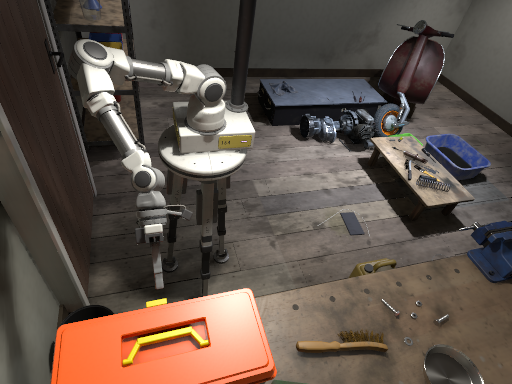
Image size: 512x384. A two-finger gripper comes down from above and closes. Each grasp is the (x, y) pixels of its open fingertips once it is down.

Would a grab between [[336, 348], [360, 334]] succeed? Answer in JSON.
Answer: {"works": false, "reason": "too_narrow"}

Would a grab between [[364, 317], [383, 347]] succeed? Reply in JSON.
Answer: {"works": false, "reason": "finger_hits_object"}

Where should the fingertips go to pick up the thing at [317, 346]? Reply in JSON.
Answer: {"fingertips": [[336, 329], [342, 355]]}

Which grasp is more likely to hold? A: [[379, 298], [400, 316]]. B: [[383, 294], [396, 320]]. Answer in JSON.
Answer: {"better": "A", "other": "slips"}

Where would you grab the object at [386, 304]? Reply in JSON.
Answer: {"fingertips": [[377, 298], [401, 316]]}

